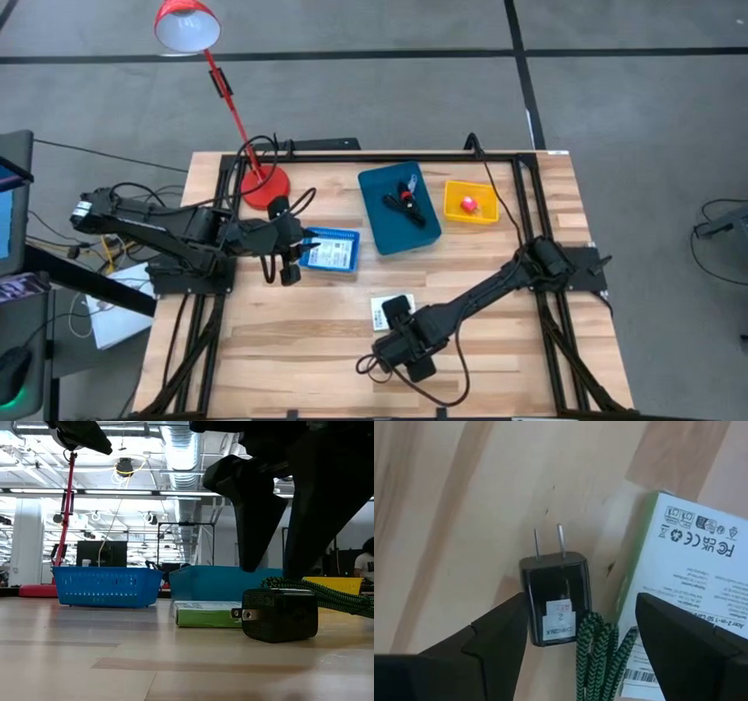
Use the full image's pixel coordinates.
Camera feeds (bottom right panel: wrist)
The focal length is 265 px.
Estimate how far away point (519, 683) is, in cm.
15.9
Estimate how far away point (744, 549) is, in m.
0.15
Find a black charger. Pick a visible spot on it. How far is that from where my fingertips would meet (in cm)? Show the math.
Where the fingertips would meet: pixel (584, 601), depth ≈ 10.9 cm
Black charger: pixel (555, 597), depth ≈ 12.0 cm
Ahead = object depth − fingertip depth = 12.0 − 10.9 = 1.1 cm
Right of the fingertips ≈ -1.2 cm
Down from the fingertips ≈ 0.0 cm
Distance = √(ahead² + right² + down²) = √(1.1² + (-1.2)² + 0.0²) = 1.6 cm
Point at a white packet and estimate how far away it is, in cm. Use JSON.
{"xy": [700, 584], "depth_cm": 14.7}
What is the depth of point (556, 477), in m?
0.14
